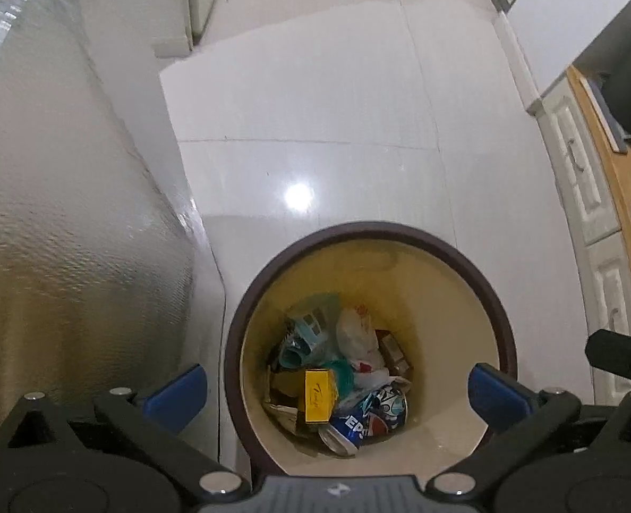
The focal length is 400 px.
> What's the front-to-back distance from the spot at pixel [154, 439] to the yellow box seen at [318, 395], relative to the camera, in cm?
31
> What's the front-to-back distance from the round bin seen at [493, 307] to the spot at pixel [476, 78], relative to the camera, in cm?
79
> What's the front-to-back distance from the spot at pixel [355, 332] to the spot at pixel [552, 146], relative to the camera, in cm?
55
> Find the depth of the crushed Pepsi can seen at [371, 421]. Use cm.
44
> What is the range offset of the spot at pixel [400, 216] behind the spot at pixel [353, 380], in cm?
43
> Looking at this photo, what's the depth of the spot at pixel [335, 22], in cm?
110
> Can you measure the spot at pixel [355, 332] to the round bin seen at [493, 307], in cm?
20
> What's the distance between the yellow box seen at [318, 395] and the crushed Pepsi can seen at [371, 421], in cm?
10
